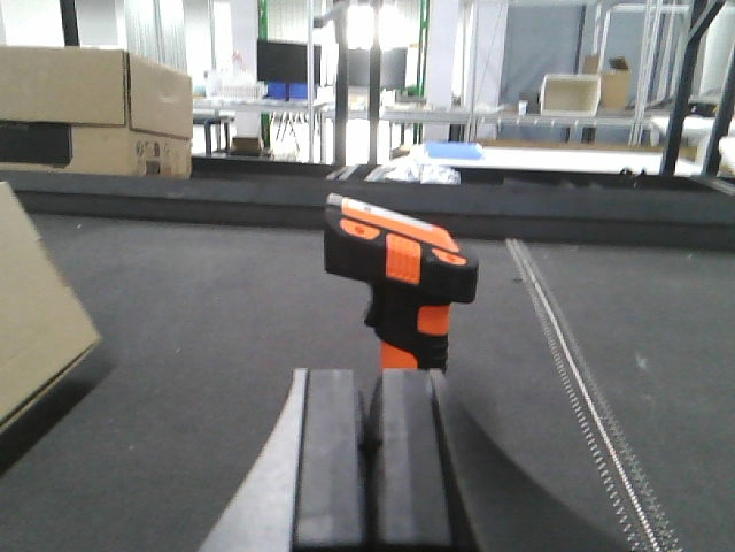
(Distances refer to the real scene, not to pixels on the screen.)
| measured distance the spot at column 611, row 262 to the spot at column 582, row 481 | 52.4 cm |
| measured distance the spot at column 451, row 254 to the spot at column 386, row 405 | 24.8 cm |
| measured distance the spot at column 588, row 372 to the spot at column 44, row 390 | 45.8 cm |
| less depth (the spot at column 582, row 481 vs the spot at column 588, row 372) | the spot at column 582, row 481 |
| lens-to-spot at column 611, row 262 distance | 84.2 cm |
| distance camera to the spot at column 386, row 405 | 9.8 cm |
